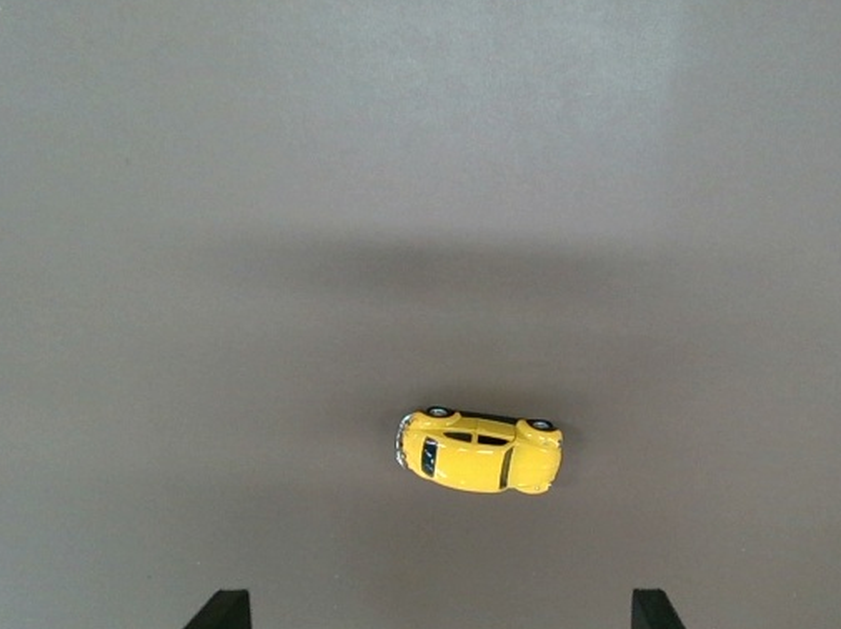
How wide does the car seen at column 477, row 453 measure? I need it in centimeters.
About 4.9 centimeters across.
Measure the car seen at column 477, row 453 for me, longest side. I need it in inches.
4.2 inches, roughly.
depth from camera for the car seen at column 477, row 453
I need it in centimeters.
Around 40.6 centimeters.
